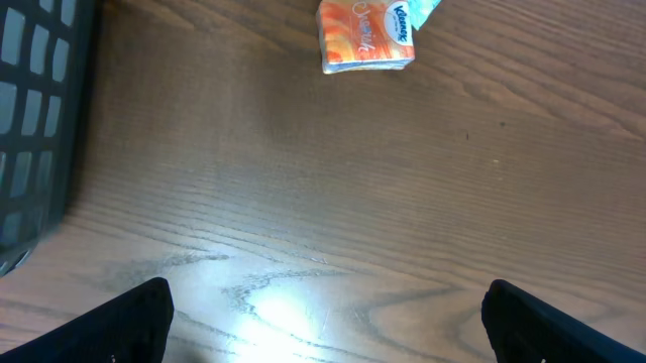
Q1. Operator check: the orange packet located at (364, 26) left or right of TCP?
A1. I'm going with right.

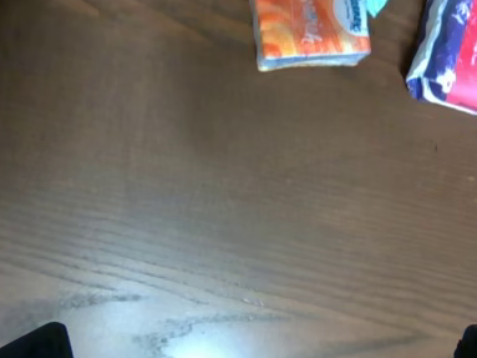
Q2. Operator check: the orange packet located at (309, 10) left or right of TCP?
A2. I'm going with right.

